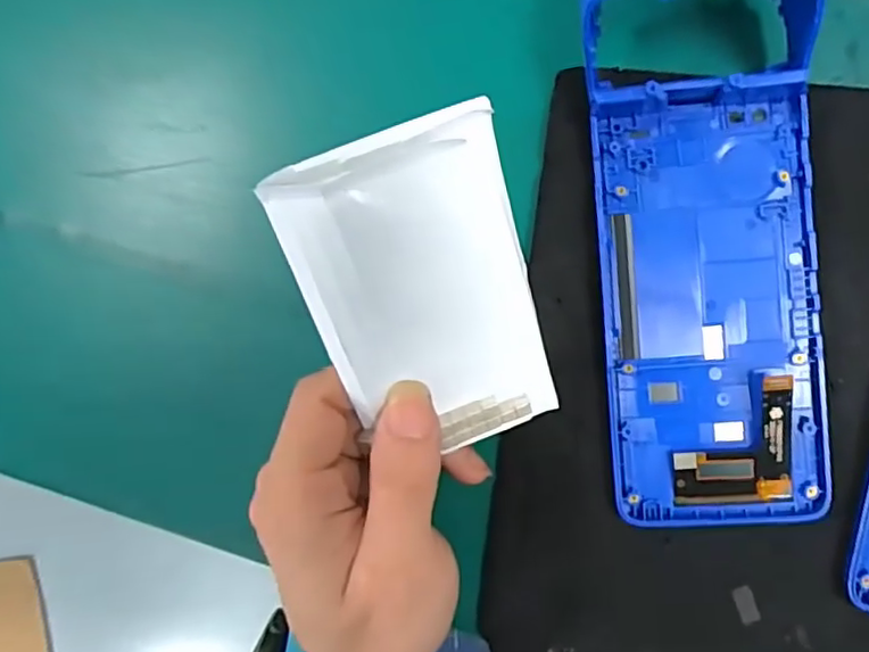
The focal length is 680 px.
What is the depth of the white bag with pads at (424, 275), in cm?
22.4
